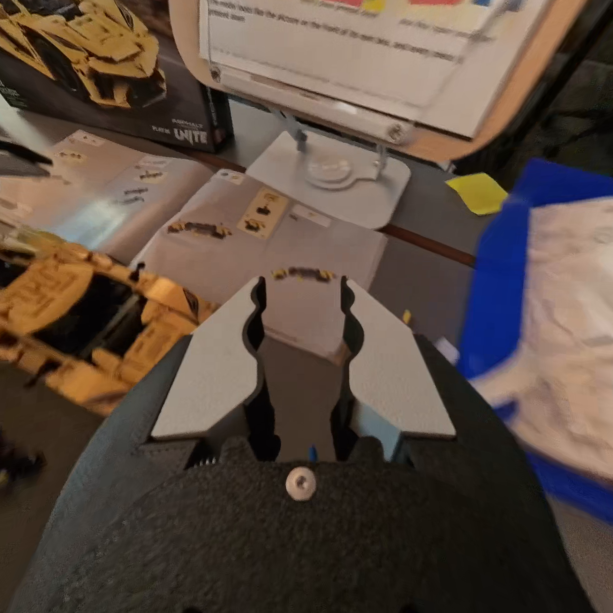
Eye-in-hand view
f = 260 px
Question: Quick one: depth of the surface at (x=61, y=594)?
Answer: 3.8 cm

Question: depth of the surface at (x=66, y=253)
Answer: 25.6 cm

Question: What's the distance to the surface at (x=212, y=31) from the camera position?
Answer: 25.2 cm

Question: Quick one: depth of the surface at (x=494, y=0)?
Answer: 17.3 cm

